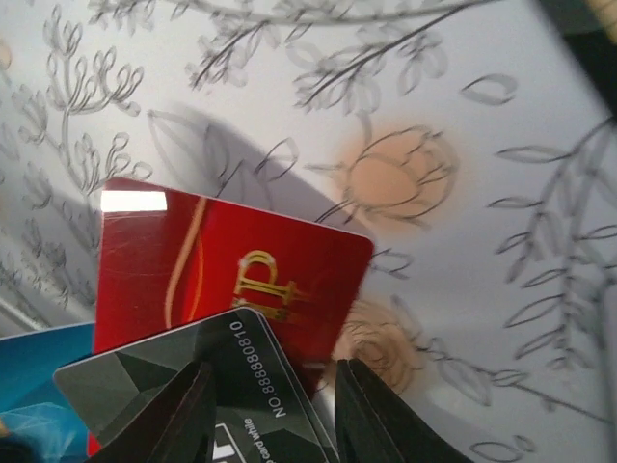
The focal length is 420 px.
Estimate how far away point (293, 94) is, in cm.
8.0
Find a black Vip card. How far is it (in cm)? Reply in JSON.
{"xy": [110, 383], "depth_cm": 9.7}
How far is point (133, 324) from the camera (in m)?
0.09
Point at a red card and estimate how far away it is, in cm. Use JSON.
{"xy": [203, 256], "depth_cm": 8.7}
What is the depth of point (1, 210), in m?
0.15
